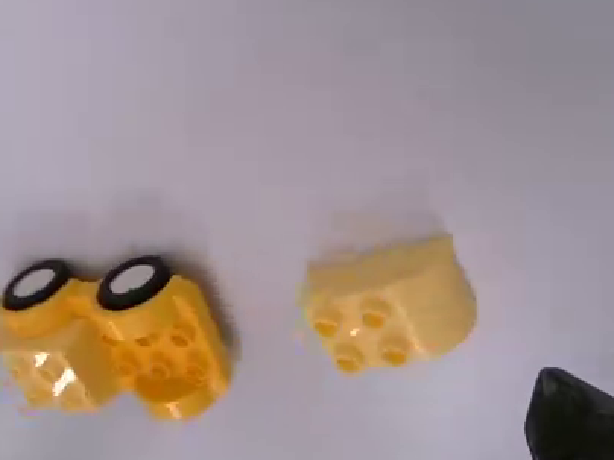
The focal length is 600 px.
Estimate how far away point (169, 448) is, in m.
0.291
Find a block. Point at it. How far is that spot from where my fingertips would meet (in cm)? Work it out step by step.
Where the fingertips would meet: pixel (240, 410), depth ~ 9.5 cm
Block: pixel (388, 304), depth ~ 17.7 cm
Ahead = object depth - fingertip depth = 17.7 - 9.5 = 8.2 cm
Right of the fingertips ~ 4.4 cm
Down from the fingertips ~ -0.2 cm
Distance = sqrt(ahead**2 + right**2 + down**2) = sqrt(8.2**2 + 4.4**2 + (-0.2)**2) = 9.3 cm
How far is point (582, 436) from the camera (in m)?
0.080
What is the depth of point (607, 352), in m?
0.183
